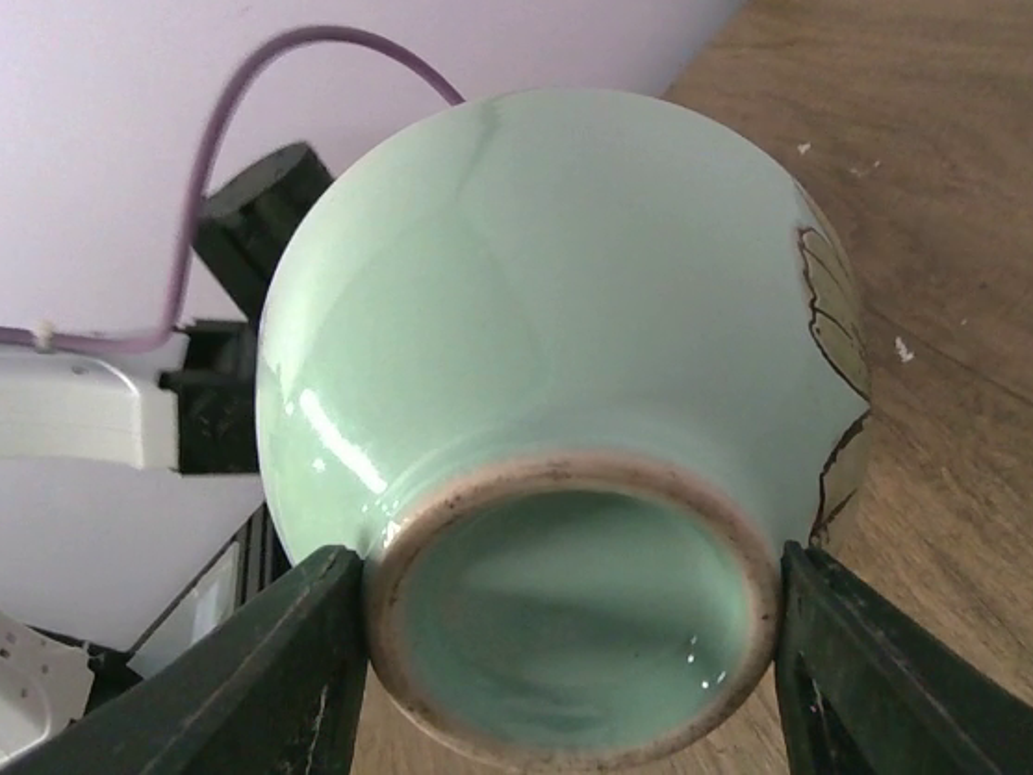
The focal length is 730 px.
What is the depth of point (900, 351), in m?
0.345
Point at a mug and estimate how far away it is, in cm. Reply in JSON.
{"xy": [561, 377], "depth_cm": 8.5}
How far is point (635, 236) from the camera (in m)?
0.094
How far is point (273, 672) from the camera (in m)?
0.065
